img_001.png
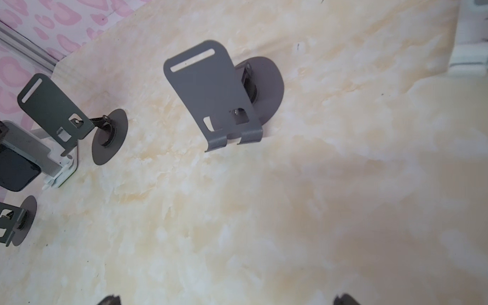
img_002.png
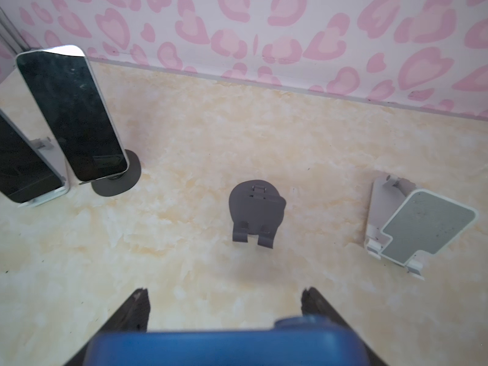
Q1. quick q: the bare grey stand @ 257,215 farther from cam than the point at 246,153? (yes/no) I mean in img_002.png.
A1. no

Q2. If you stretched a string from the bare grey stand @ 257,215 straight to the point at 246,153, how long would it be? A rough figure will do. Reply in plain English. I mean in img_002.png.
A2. The distance from the bare grey stand @ 257,215 to the point at 246,153 is 135 millimeters.

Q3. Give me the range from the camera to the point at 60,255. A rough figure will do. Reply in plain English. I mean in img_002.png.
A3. The distance between the lens and the point at 60,255 is 264 millimeters.

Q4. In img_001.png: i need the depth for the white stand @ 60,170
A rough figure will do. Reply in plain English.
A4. Seen from the camera, the white stand @ 60,170 lies at a depth of 358 millimeters.

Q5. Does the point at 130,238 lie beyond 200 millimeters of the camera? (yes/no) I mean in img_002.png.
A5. yes

